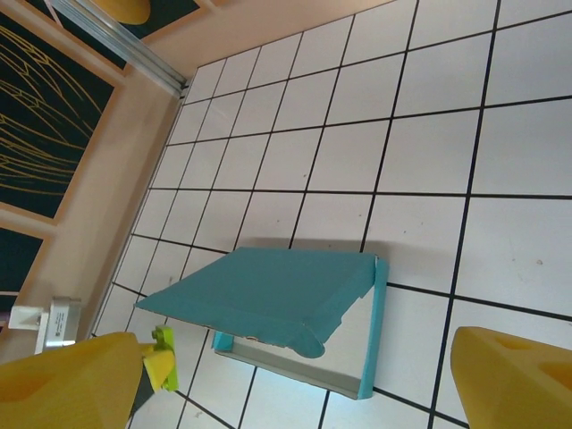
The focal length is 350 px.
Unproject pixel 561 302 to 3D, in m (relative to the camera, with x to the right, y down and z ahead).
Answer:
(0.215, 0.066, 0.272)

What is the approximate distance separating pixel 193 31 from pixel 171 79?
0.181 metres

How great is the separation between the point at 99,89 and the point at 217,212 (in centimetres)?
42.2

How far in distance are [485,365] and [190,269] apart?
52.0cm

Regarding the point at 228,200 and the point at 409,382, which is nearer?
the point at 409,382

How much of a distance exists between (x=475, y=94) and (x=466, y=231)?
0.156m

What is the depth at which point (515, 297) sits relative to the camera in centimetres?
29.1

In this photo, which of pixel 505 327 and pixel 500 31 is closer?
pixel 505 327

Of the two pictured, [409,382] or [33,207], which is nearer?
[409,382]

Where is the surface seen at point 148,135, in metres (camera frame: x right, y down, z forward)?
(-0.321, -0.194, 0.824)

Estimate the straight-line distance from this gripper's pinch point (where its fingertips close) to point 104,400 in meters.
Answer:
0.046

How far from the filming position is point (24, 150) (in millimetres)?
648

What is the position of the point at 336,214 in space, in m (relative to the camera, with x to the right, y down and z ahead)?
(0.062, -0.005, 0.429)

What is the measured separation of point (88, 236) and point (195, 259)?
0.329m

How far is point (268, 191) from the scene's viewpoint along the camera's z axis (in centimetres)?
51.4

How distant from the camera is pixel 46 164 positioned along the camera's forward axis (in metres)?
0.674

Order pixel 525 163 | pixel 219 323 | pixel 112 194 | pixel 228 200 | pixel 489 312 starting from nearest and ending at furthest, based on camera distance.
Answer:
1. pixel 219 323
2. pixel 489 312
3. pixel 525 163
4. pixel 228 200
5. pixel 112 194

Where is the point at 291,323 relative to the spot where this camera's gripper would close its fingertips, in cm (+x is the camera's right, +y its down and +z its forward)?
(0.2, 4.2, 16.2)

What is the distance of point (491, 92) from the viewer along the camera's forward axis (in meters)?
0.367

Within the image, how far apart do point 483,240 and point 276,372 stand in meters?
0.255

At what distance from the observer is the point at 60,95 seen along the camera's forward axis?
0.685 metres

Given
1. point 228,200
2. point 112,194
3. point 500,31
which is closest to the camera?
point 500,31

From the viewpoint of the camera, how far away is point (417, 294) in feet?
1.112

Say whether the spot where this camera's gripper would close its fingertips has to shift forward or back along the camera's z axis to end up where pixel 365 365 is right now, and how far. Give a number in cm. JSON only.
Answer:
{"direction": "forward", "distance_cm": 23.0}

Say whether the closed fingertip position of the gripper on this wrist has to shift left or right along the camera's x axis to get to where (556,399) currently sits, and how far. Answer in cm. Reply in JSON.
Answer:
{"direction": "right", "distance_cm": 4.3}

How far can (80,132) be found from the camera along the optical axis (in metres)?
0.715

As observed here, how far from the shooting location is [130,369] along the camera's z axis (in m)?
0.089
